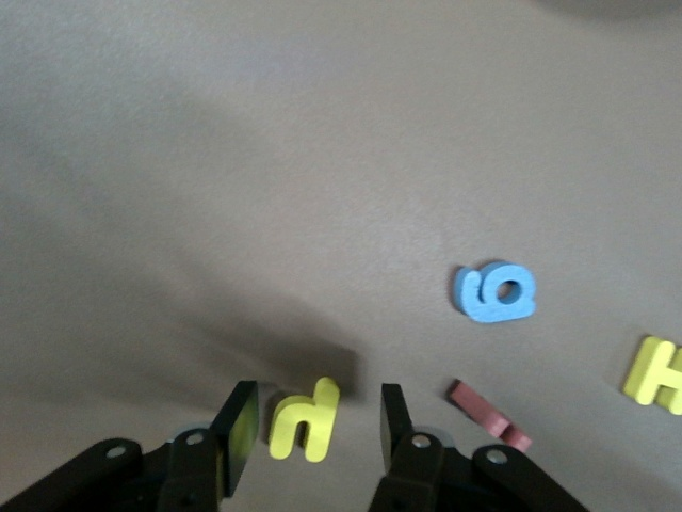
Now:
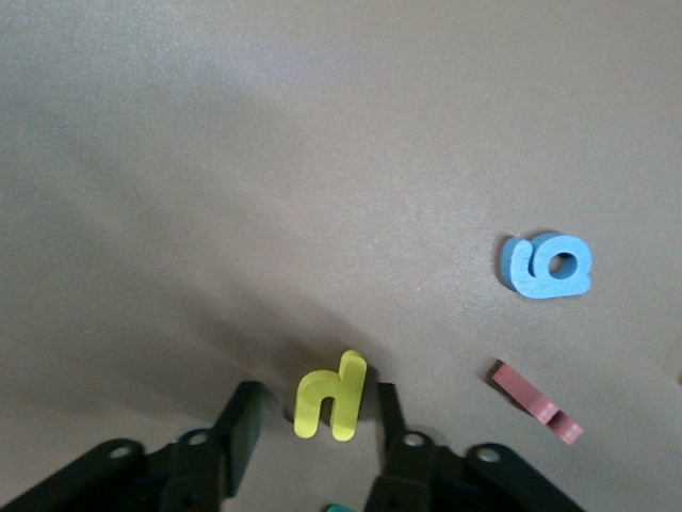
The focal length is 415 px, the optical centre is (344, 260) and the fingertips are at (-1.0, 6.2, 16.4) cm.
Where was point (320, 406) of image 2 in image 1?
[295, 430]
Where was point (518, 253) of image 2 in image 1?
[468, 282]
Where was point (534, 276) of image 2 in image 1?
[484, 303]
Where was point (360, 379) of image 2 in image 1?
[334, 403]
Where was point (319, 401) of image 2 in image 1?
[294, 425]
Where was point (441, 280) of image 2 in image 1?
[401, 308]
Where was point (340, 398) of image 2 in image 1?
[314, 422]
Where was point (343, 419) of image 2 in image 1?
[316, 442]
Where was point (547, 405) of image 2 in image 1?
[498, 420]
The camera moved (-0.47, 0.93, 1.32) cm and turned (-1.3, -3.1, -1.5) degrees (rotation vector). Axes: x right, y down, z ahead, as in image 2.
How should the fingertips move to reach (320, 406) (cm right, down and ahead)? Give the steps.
Same point in image 1: (295, 430)
Lens distortion: small
With the camera's turn undone = (295, 430) rotated by (1.3, 3.1, 1.5) degrees = (314, 417)
Disparity in y = 417 - 406 = 11 px
Pixels from centre = 417 - 260 = 157 px
Depth = (focal length * move down - pixels from centre * move ahead) / disparity = (415 * 0.93 - 157 * 1.32) / 11 = (385.95 - 207.24) / 11 = 178.71 / 11 = 16.2 cm
Right of the camera = (x - centre x) * depth / focal length = (320 - 344) * 16.2 / 415 = -0.9 cm
Down from the camera = (y - centre y) * depth / focal length = (406 - 260) * 16.2 / 415 = 5.7 cm
From the fingertips = (right, down, depth) - fingertips = (-0.9, 5.7, 16.2) - (-1.0, 6.2, 16.4) = (0.1, -0.5, -0.2) cm
Is that point where the fingertips would close? yes
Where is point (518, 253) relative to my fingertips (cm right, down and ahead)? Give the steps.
Same point in image 1: (468, 282)
Lens distortion: small
With the camera's turn undone = (468, 282) rotated by (1.3, 3.1, 1.5) degrees = (492, 276)
Disparity in x = 492 - 518 = -26 px
Pixels from centre = 492 - 344 = 148 px
Depth = (focal length * move right - pixels from centre * move ahead) / disparity = (415 * (-0.47) - 148 * 1.32) / (-26) = (-195.05 - 195.36) / (-26) = -390.41 / (-26) = 15.0 cm
Right of the camera = (x - centre x) * depth / focal length = (518 - 344) * 15.0 / 415 = 6.3 cm
Down from the camera = (y - centre y) * depth / focal length = (253 - 260) * 15.0 / 415 = -0.3 cm
From the fingertips = (right, down, depth) - fingertips = (6.3, -0.3, 15.0) - (-1.0, 6.2, 16.4) = (7.3, -6.5, -1.4) cm
Is that point where the fingertips would close? no
